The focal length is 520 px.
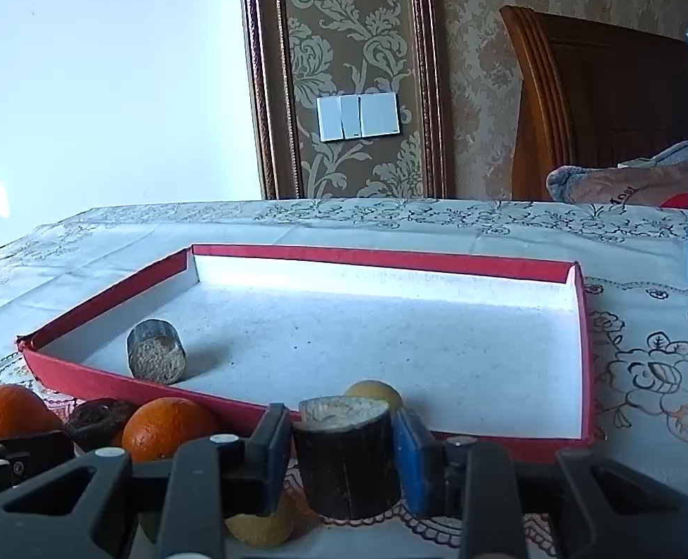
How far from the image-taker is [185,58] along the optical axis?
92.5 centimetres

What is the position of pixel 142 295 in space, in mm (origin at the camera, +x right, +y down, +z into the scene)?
(-159, 12, 392)

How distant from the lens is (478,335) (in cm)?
31.6

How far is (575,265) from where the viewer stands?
12.77 inches

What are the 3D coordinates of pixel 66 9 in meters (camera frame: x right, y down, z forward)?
(-0.544, -0.534, 0.824)

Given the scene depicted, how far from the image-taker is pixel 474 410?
248mm

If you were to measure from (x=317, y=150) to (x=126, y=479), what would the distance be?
0.99 meters

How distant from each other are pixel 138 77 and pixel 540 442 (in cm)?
98.8

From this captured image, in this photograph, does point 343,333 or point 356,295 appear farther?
point 356,295

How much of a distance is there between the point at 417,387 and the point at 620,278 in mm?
224

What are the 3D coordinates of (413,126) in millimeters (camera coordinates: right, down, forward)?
(150, -329, 1092)

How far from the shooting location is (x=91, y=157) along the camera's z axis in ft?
3.07

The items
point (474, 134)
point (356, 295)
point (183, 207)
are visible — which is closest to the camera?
point (356, 295)

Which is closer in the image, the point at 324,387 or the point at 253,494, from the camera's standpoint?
the point at 253,494

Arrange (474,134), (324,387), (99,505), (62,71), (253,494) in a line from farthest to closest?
1. (474,134)
2. (62,71)
3. (324,387)
4. (253,494)
5. (99,505)

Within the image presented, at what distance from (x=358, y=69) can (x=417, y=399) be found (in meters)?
0.90

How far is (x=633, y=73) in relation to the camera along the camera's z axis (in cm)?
125.0

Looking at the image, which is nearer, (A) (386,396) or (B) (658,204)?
(A) (386,396)

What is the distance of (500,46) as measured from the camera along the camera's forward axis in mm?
1173

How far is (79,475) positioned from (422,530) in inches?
5.69

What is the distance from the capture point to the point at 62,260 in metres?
0.57

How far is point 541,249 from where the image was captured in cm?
45.7

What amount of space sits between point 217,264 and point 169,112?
0.65 metres
